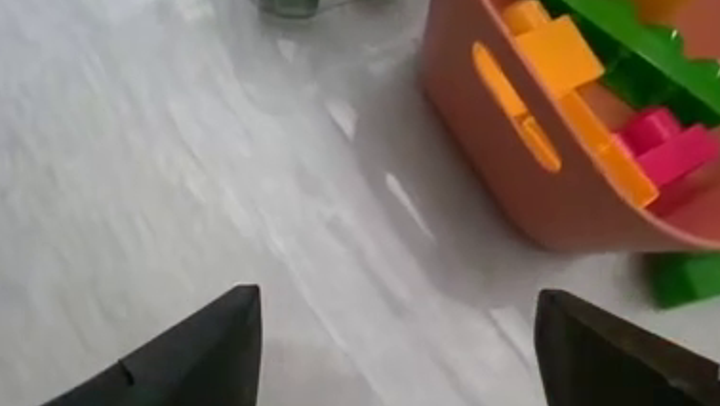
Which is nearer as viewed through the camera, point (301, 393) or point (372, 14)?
point (301, 393)

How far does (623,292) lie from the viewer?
1.095ft

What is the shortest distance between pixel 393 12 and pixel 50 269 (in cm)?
22.7

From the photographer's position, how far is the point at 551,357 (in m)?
0.110

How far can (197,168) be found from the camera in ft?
1.031

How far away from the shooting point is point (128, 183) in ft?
1.006

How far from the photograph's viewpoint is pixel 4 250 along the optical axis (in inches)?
11.41

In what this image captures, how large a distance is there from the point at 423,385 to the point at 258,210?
0.397ft

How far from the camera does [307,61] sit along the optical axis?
338 millimetres

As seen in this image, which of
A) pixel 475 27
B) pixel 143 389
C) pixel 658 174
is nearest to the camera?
pixel 143 389

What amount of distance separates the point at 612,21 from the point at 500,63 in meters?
0.134

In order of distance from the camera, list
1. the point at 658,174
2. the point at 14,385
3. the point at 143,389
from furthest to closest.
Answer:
the point at 658,174 > the point at 14,385 > the point at 143,389

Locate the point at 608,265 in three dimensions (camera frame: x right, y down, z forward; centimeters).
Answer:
(13.5, 3.4, 33.6)

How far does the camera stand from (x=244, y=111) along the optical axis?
325 millimetres

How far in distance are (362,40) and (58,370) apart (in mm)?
229

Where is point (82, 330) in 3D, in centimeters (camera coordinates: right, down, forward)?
(-13.1, 6.0, 28.7)

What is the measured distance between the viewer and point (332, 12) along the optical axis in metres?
0.347

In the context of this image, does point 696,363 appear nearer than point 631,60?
Yes

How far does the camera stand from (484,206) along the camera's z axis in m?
0.333

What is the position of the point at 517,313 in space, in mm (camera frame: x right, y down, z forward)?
(82, 58, 322)

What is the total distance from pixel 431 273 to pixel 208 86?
153 mm

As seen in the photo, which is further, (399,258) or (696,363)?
(399,258)
